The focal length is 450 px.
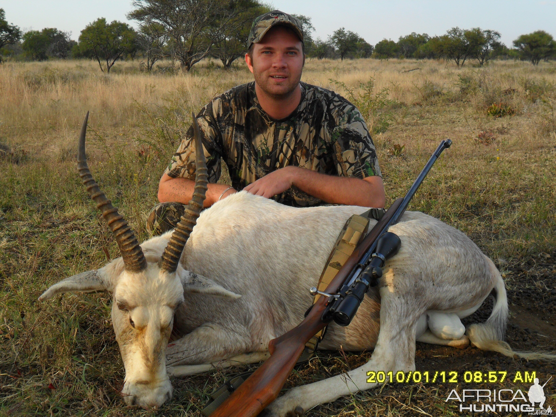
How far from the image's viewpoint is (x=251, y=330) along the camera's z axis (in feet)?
9.83

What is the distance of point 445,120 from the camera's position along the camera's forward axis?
35.0 feet

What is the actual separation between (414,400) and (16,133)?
9.35m

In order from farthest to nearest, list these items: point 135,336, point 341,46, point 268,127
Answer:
point 341,46, point 268,127, point 135,336

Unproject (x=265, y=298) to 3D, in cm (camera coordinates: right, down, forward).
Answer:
(-8, 63, 313)

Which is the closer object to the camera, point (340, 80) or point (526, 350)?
point (526, 350)

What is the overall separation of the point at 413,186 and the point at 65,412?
107 inches

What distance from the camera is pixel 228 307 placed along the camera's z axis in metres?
2.99

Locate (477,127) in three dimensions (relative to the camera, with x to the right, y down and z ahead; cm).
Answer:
(435, -176, 973)

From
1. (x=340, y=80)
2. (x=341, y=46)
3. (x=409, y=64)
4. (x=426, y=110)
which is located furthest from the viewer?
(x=341, y=46)

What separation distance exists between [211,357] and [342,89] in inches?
462

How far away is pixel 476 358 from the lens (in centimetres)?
301

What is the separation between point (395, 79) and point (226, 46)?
12.6 m

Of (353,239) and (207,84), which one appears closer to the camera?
(353,239)

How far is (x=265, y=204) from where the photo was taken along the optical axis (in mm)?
3467

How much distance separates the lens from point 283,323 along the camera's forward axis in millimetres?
3143

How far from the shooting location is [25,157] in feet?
24.9

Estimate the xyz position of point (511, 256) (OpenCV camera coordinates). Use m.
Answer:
(2.26, 0.47, 4.33)

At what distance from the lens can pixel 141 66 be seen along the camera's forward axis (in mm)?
22688

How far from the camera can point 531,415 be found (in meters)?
2.47

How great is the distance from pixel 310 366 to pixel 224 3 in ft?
80.1

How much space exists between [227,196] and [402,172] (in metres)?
3.92
